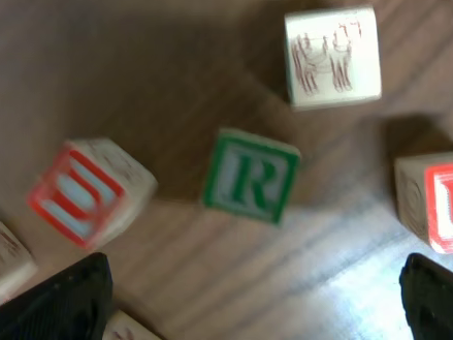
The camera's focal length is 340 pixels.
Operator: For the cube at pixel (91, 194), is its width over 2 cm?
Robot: Yes.
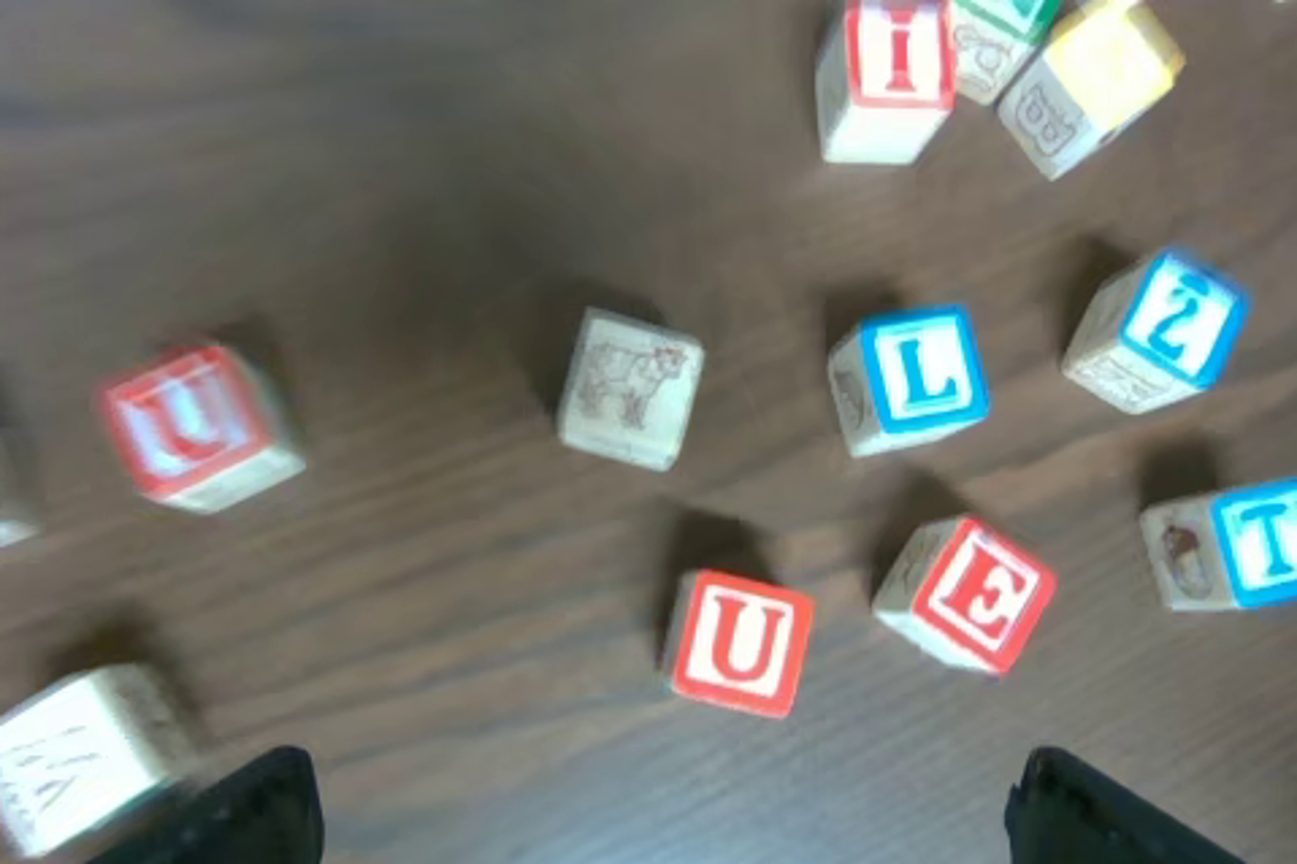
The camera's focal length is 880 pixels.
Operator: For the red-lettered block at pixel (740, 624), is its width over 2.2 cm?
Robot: Yes.
